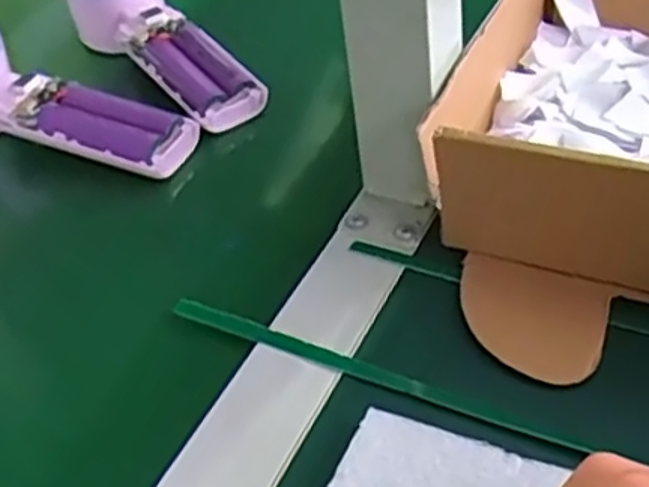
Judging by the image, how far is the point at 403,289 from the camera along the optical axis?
392 millimetres

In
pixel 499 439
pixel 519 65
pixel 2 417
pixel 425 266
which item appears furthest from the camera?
pixel 2 417

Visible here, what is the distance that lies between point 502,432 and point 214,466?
10.7 cm

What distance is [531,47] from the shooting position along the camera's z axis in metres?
0.47

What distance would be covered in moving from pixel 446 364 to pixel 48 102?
261 millimetres

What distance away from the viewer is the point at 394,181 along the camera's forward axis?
1.380 feet

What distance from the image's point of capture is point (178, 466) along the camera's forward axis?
33.4cm

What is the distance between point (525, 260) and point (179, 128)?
0.20 meters

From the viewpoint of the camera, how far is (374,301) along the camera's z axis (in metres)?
0.39

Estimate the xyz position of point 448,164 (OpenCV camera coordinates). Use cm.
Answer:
(5.1, -3.3, 35.7)

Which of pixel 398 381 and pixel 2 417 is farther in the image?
pixel 2 417

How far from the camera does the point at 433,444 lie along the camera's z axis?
31.5 cm

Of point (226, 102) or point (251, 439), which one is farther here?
point (226, 102)

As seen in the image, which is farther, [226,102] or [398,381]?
[226,102]

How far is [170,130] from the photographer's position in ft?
1.56

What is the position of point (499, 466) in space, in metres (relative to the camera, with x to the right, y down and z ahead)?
(0.062, 0.079, 0.305)

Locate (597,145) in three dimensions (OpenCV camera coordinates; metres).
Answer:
(0.128, -0.046, 0.394)

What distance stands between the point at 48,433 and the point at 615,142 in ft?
2.09

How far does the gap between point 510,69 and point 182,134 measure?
0.18m

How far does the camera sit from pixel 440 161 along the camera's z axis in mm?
359

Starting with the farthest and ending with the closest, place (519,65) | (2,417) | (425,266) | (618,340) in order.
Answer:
1. (2,417)
2. (519,65)
3. (425,266)
4. (618,340)

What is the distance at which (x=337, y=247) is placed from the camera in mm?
413

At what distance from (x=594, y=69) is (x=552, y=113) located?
0.04 metres
